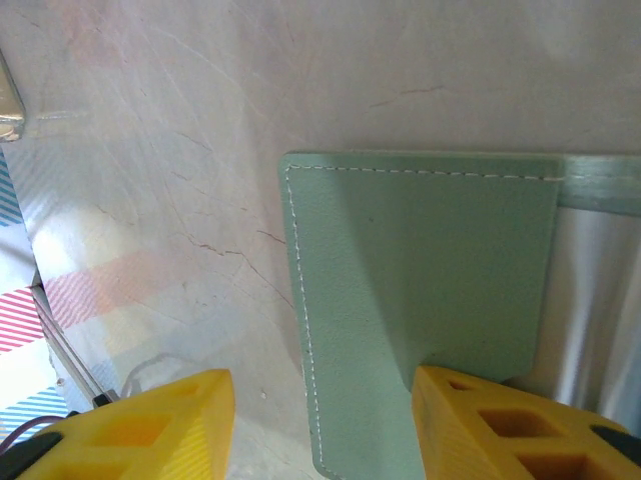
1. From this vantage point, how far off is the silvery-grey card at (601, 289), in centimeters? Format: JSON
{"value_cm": 6.6}
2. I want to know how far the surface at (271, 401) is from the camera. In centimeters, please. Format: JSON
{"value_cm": 15.5}
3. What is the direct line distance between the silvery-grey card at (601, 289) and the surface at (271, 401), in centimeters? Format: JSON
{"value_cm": 12.4}
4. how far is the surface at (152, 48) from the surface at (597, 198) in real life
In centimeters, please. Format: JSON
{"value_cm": 14.1}
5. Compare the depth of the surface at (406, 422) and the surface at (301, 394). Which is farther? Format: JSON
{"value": "surface at (301, 394)"}
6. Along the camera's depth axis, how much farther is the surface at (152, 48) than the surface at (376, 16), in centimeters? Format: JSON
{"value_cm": 5.9}
